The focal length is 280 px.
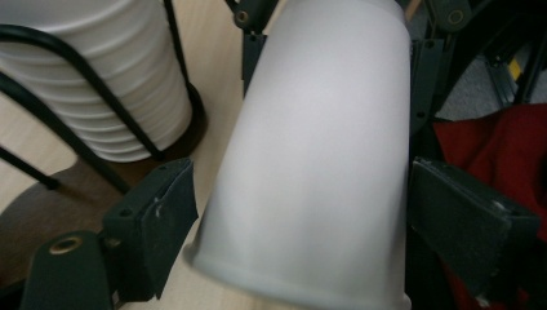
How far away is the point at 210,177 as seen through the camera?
8.74 inches

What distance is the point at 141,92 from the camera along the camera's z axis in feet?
0.536

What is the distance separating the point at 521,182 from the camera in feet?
0.780

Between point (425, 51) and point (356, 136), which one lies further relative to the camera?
point (425, 51)

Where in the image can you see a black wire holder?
(93, 84)

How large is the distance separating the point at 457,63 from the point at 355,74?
0.395 metres

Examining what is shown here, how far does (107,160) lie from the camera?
21.0 cm

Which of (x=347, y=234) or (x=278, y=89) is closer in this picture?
(x=347, y=234)

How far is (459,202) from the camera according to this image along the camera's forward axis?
6.8cm

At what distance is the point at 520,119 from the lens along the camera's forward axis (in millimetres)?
275

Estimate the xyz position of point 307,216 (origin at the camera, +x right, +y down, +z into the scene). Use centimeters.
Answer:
(0.8, 1.5, 6.9)

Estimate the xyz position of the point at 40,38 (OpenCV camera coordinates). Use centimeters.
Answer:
(-9.2, -4.6, 11.0)

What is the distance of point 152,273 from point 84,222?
0.151 metres

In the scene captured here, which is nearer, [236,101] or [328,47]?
[328,47]

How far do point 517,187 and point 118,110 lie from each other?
0.310m

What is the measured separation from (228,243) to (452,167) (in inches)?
2.63

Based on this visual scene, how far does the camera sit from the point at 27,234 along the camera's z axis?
0.182m

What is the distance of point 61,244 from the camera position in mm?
63
